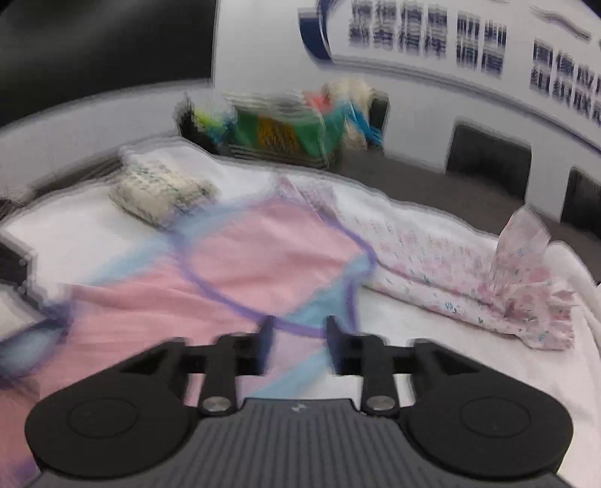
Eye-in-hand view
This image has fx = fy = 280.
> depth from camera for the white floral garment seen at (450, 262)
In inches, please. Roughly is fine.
The white floral garment seen at (450, 262) sits about 14 inches away.
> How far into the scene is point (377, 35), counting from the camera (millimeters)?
Depth: 1831 millimeters.
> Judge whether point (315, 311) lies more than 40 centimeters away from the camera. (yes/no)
No
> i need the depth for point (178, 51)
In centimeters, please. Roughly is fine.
176 centimeters from the camera.
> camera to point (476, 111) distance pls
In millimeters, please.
Looks like 1749 millimeters.
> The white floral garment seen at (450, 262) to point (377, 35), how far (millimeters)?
Around 2484 millimeters.
